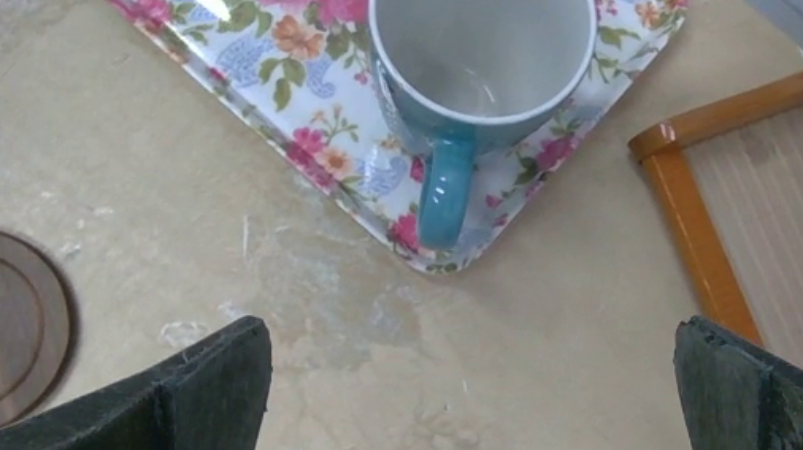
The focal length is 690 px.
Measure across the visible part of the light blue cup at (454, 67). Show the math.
Real span ≈ 7.2 cm
Edge pixels: (370, 1), (534, 129)
Span in the image = √((534 − 370)² + (129 − 1)²) = 208 px
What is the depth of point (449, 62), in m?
0.331
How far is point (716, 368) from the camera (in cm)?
12.6
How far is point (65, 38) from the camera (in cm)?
31.7
